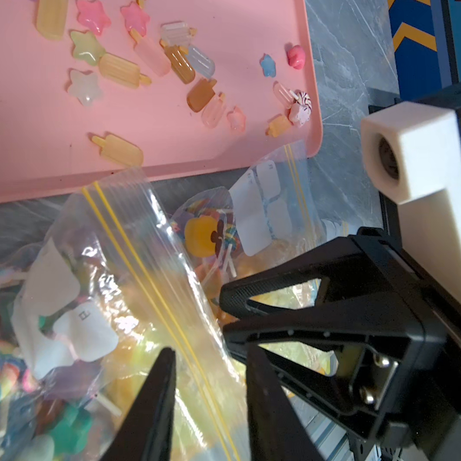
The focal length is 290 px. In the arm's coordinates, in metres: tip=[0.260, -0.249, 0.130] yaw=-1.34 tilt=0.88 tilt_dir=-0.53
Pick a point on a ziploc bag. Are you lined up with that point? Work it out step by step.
Ziploc bag: pixel (104, 323)
Going straight down, the gripper lands at: (96, 303)
Error right in the image: about -0.018 m, ignoring height (the point only appears right of the landing spot because of the viewpoint)
Error up in the image: about 0.004 m
Image right, in the arm's axes = (cos(yaw), sin(yaw)) = (cos(-1.34), sin(-1.34)) = (0.229, -0.973)
Image up, in the arm's axes = (-sin(yaw), cos(yaw)) = (0.973, 0.229)
Move = error right * image right + error up * image up = -0.018 * (0.229, -0.973) + 0.004 * (0.973, 0.229) = (0.000, 0.018) m
New position = tip + move = (0.260, -0.249) + (0.000, 0.018) = (0.260, -0.231) m
Length of the move = sqrt(0.000^2 + 0.018^2) = 0.018 m
Lined up (within 0.02 m)? 0.018 < 0.02, so yes
